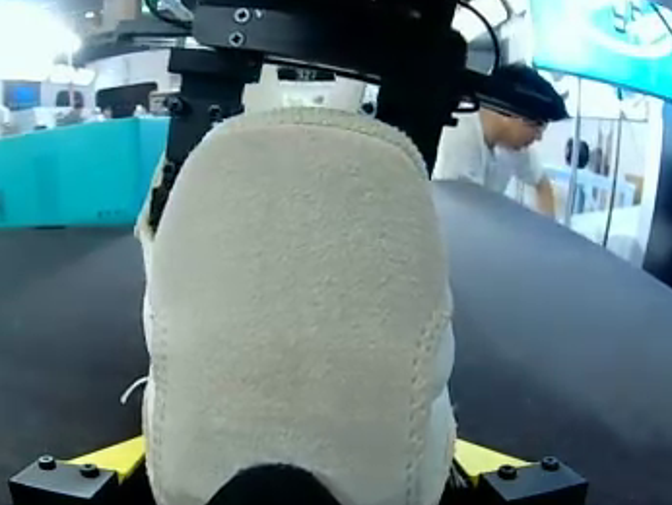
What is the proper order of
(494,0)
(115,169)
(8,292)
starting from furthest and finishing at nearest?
(494,0)
(115,169)
(8,292)

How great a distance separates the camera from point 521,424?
167 mm

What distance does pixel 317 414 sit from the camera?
66 mm

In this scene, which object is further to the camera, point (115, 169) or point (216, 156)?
point (115, 169)

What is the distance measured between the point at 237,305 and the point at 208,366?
0.012 metres

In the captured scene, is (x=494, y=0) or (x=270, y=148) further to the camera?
(x=494, y=0)

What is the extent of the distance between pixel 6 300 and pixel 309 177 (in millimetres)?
321

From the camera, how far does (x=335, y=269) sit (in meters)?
0.069

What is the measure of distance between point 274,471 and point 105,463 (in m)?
0.046

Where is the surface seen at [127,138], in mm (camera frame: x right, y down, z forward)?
(-252, -144, 445)

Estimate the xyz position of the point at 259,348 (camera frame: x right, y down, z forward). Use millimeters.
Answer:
(-13, 16, 67)

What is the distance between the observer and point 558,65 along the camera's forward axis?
4.024ft

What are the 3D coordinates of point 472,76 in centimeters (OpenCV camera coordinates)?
(4.0, -5.1, 10.6)

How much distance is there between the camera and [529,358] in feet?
0.745

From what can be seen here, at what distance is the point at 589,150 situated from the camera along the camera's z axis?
126.07 inches

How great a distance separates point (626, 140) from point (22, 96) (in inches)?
269.65

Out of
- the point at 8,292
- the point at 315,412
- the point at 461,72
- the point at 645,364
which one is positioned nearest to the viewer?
the point at 315,412

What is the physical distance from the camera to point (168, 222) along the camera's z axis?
72mm

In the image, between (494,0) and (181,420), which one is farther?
(494,0)

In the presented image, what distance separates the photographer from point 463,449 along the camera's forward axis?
0.094 metres

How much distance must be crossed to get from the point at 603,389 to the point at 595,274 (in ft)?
0.816

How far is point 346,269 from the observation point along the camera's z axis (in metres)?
0.069

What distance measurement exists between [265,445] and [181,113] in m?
0.103
